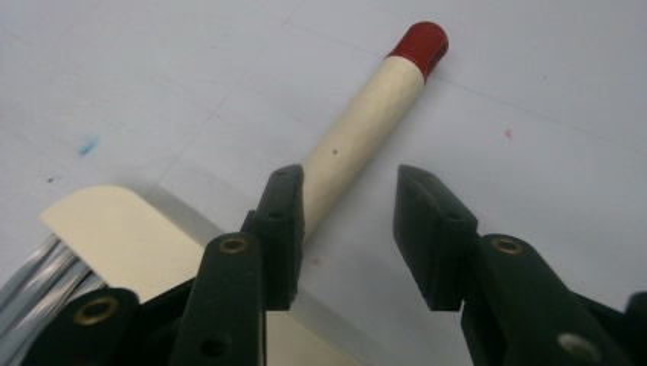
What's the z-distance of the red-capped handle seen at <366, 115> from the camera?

145 millimetres.

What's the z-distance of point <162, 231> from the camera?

124 millimetres.

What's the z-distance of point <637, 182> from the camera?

144 millimetres.

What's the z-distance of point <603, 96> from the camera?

162 millimetres.

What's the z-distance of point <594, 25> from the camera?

180 millimetres.

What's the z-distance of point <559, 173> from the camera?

148 millimetres.

